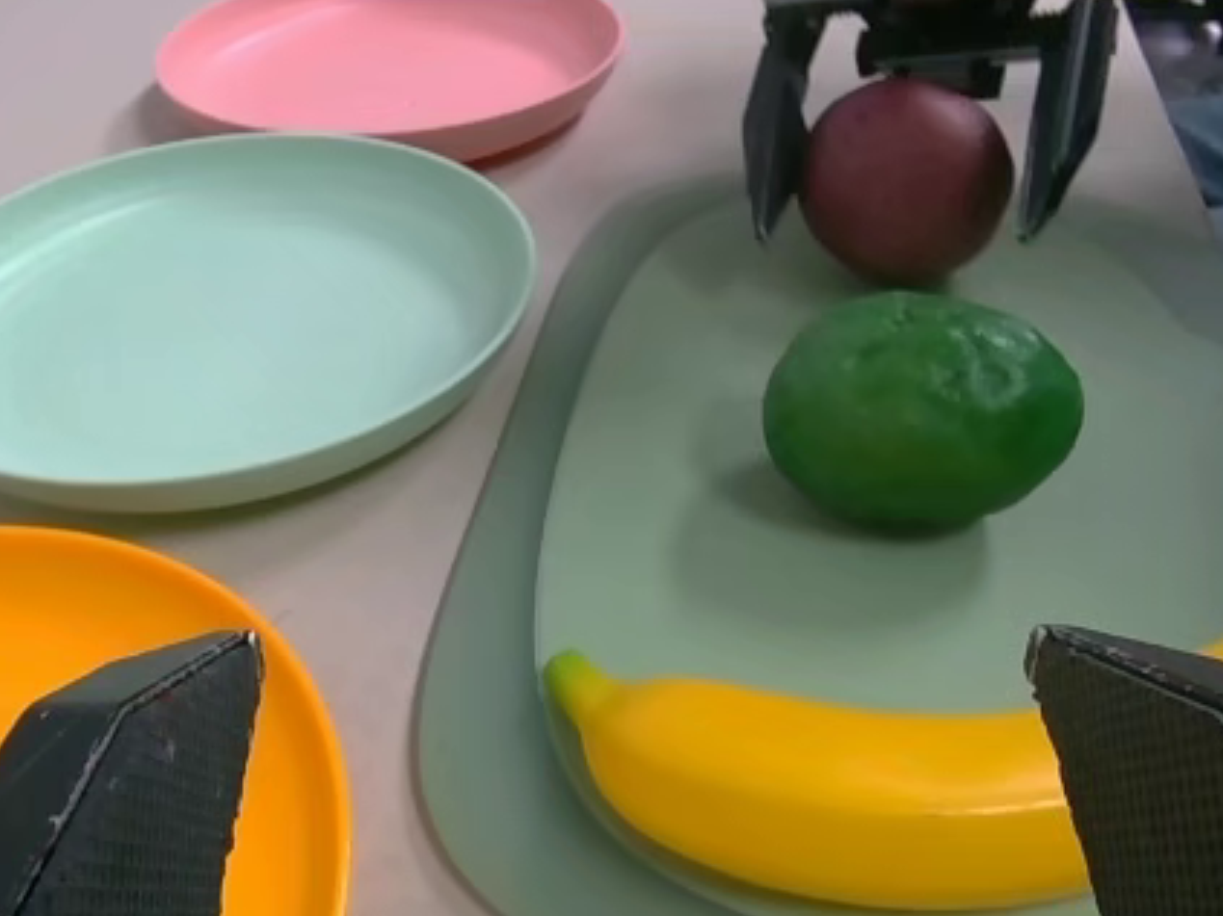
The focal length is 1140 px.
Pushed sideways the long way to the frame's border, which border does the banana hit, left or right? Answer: left
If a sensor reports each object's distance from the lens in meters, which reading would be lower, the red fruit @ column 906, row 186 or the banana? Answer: the banana
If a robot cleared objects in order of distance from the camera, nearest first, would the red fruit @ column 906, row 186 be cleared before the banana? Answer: no
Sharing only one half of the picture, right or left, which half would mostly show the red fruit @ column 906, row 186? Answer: right
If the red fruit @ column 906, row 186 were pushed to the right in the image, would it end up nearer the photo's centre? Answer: no
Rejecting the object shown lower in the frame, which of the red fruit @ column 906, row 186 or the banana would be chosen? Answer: the red fruit
